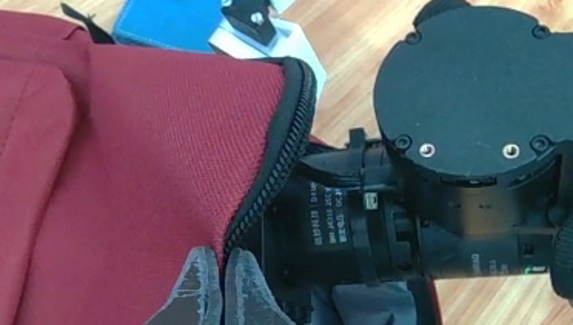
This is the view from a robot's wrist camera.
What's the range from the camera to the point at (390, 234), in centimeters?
Close to 25 centimeters.
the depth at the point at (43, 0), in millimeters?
Close to 447 millimeters.
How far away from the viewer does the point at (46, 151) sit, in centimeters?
Looks like 35 centimeters.
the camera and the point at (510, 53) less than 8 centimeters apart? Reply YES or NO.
NO
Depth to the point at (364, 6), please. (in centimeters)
49 centimeters, roughly.
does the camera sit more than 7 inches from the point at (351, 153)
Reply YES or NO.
YES
